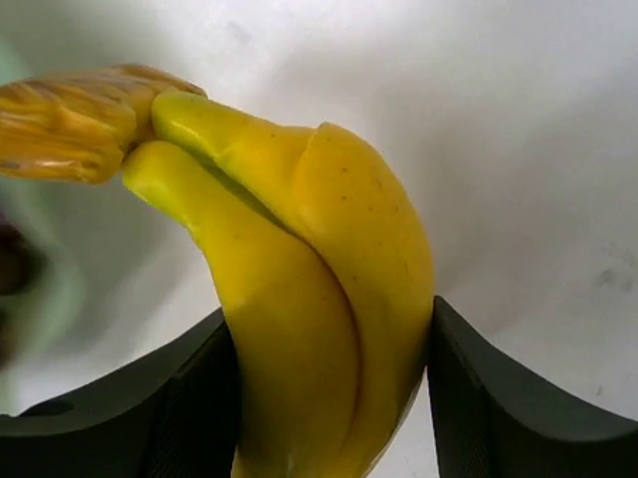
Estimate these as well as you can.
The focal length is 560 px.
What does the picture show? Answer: A black gripper is around a bunch of yellow bananas with a brownish stem, above a pale surface.
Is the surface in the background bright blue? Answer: No, it's whitish.
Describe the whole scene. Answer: Yellow bananas with a shiny brownish-yellow stem sit between two black gripper fingers. The surface behind them is whitish and blurry with a few darker marks. At the left edge there is part of a pale green object with something dark reddish by it.
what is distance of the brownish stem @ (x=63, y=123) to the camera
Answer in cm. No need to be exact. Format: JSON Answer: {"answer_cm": 11}
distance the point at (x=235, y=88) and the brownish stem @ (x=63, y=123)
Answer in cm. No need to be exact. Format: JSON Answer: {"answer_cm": 14}
